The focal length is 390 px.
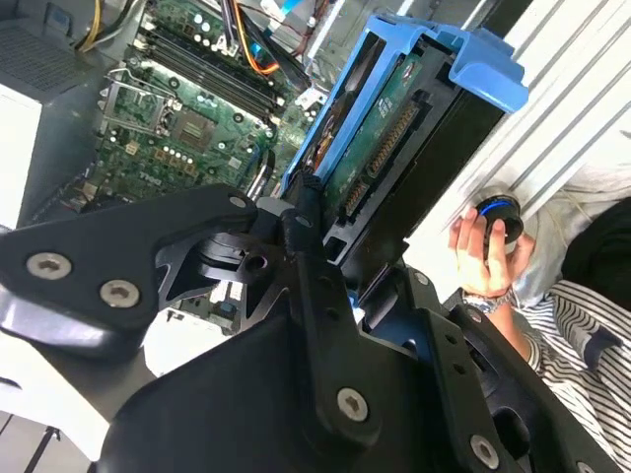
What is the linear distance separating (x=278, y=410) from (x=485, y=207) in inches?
19.67

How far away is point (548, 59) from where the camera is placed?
430mm

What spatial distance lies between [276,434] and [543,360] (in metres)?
0.807

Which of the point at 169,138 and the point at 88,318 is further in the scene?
the point at 169,138

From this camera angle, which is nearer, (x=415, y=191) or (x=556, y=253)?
(x=415, y=191)

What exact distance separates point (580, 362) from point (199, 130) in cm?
76.8

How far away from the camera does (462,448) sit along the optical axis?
0.065 meters

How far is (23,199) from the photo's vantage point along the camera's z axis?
33.0 cm

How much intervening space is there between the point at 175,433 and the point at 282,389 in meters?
0.020

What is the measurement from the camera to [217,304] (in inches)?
16.62

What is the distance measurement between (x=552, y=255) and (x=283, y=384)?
92.1 cm

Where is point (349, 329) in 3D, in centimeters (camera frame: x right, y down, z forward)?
(0.7, 1.9, 8.0)

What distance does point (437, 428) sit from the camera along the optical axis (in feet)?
0.235

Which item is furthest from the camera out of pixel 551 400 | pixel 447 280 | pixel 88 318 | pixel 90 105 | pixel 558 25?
pixel 447 280

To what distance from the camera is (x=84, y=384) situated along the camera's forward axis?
0.199ft

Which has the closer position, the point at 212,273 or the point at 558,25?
the point at 212,273

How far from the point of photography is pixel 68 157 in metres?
0.388

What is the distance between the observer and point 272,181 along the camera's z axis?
0.479 meters

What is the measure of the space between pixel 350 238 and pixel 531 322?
3.128 ft

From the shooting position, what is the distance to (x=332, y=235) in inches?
5.03

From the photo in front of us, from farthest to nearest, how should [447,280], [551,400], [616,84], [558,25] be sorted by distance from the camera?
[447,280], [616,84], [558,25], [551,400]

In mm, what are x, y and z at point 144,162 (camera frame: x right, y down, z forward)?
(-200, -86, 461)

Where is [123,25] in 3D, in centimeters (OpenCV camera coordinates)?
(-18.6, -20.6, 37.9)
